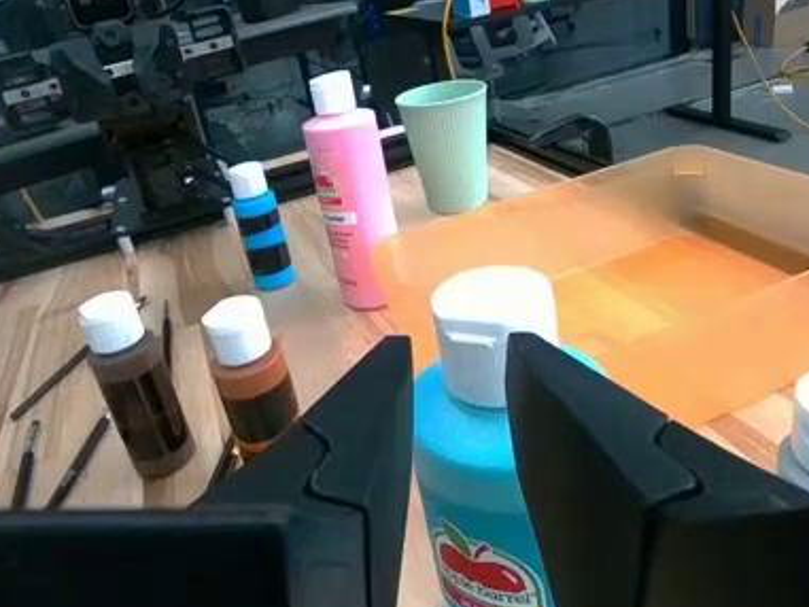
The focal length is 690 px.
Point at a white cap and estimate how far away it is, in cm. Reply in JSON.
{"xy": [491, 302], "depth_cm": 14.8}
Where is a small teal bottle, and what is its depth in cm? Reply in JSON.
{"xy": [255, 200], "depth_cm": 52.2}
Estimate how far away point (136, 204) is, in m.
0.722
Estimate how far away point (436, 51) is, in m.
2.555
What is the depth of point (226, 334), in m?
0.299
